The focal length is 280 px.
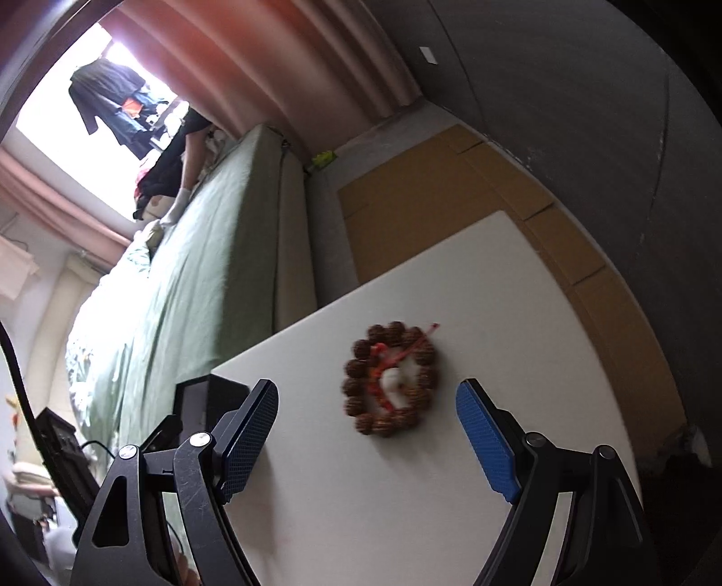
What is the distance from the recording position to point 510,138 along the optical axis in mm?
693

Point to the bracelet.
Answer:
(391, 378)

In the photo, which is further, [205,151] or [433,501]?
[205,151]

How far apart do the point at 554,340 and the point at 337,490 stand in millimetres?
209

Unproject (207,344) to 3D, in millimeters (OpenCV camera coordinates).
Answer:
(-271, 58, 422)

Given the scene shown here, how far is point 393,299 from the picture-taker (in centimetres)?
25.4

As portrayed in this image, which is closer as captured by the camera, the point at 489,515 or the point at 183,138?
the point at 489,515

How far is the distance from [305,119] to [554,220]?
126.3 centimetres

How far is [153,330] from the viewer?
67.6cm

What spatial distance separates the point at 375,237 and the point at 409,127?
72.4 cm

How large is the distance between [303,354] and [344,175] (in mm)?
1203

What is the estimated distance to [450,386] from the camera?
0.194 metres

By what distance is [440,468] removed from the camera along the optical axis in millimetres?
170

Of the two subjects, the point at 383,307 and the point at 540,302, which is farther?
the point at 383,307

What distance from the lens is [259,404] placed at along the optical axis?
0.094 meters

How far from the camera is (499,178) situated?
76.9cm

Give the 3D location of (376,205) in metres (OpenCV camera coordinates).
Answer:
(0.042, -0.408, 1.029)

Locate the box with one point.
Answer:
(199, 401)

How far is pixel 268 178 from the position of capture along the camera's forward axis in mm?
899
